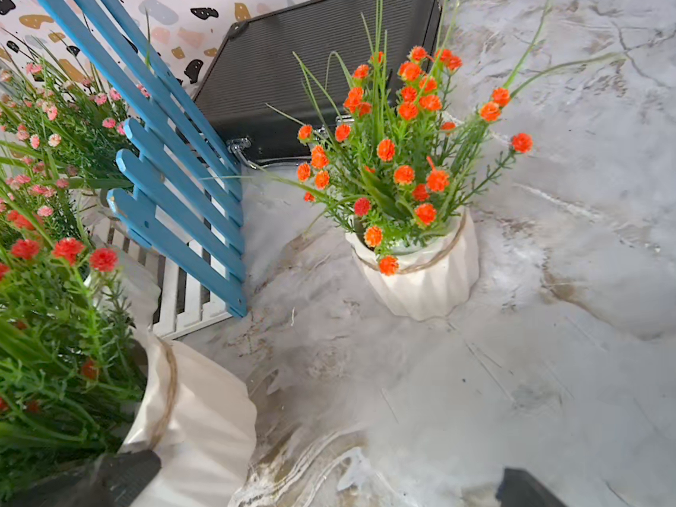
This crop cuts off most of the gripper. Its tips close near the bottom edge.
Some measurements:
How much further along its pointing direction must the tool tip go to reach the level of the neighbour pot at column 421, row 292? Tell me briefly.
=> Something like 18.1cm.
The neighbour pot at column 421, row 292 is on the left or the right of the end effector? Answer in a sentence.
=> It's right for the neighbour pot at column 421, row 292.
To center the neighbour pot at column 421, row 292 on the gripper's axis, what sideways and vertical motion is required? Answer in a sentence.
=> Move the gripper 7.7cm right and 5.4cm down.
